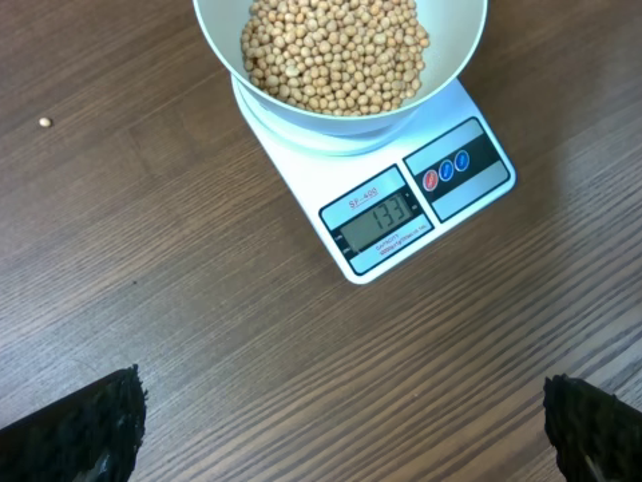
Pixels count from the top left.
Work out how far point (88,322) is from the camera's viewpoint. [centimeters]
Roughly 31.7 cm from the viewpoint.
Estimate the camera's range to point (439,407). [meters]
Looks like 0.313 m.
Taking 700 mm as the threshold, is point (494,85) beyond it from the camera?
No.
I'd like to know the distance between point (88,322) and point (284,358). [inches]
Approximately 5.5 in.
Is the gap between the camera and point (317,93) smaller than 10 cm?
No.
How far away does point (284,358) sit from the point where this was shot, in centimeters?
Around 31.6 cm.
